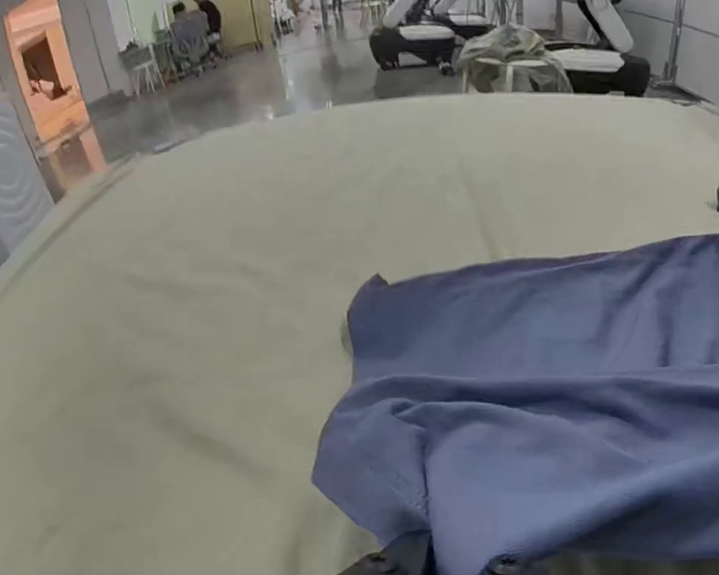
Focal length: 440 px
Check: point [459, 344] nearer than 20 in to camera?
Yes
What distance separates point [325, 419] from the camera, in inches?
11.3 in
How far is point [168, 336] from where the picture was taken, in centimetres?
39.2 cm
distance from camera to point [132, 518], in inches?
9.8 in
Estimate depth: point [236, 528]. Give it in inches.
9.2 in
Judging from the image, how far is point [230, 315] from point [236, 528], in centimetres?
20.5 cm
